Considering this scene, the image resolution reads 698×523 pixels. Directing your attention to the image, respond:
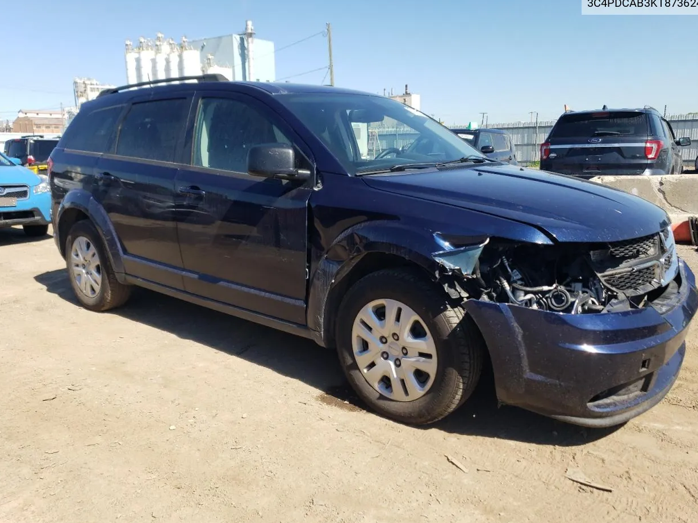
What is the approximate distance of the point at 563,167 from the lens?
890 cm

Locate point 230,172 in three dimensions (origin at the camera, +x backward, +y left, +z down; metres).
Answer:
(-3.83, 0.80, -0.60)

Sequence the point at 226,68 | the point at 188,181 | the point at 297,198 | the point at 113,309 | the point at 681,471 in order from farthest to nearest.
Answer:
the point at 226,68 → the point at 113,309 → the point at 188,181 → the point at 297,198 → the point at 681,471

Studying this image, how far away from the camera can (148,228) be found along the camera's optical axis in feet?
14.5

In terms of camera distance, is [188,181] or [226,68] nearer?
[188,181]

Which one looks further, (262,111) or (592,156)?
(592,156)

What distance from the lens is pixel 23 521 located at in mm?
2408

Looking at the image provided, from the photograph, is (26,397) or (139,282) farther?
(139,282)

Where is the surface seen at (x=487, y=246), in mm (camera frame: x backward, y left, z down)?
(-2749, -672, -73)

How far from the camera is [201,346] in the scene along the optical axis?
4367 millimetres

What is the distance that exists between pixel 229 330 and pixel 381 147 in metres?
2.02

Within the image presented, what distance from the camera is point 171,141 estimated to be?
432 cm

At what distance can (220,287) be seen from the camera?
13.0 ft

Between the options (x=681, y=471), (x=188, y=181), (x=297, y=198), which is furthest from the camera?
(x=188, y=181)

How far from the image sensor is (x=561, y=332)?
254 centimetres

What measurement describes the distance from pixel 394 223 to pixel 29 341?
3.33 m

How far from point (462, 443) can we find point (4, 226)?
28.2 ft

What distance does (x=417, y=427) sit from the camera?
10.2 ft

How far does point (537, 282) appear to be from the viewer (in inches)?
107

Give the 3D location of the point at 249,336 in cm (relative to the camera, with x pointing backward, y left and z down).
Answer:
(-458, 81, 60)

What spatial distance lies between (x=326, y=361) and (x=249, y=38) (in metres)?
39.3

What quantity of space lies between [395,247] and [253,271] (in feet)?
3.82

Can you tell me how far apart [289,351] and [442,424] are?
1.46 m
